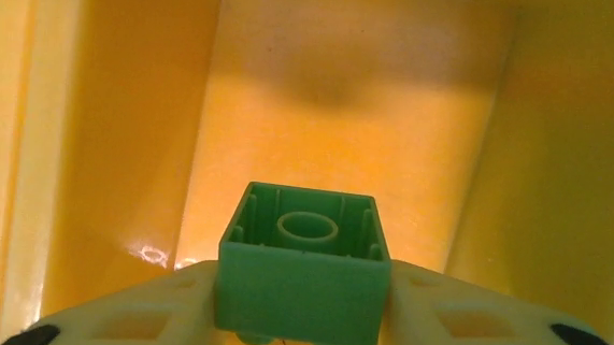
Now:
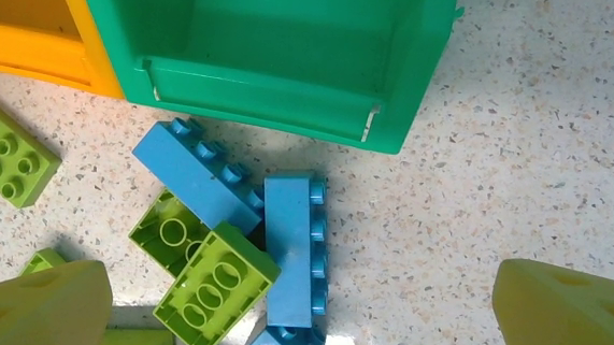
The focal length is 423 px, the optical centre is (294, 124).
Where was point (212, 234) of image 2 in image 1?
out of view
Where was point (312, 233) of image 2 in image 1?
out of view
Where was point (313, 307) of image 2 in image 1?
out of view
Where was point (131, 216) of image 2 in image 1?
out of view
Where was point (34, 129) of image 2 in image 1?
out of view
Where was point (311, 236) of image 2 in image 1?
out of view
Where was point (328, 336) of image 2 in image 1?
out of view
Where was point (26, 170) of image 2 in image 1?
out of view
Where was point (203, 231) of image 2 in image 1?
out of view
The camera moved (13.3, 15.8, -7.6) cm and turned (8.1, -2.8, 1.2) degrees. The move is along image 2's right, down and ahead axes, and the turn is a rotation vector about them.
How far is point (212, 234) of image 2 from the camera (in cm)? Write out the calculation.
In image 1: out of view, so can't triangulate
Depth by eye ≈ 16.4 cm
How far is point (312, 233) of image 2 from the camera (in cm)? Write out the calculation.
In image 1: out of view, so can't triangulate
Depth by eye ≈ 17.9 cm
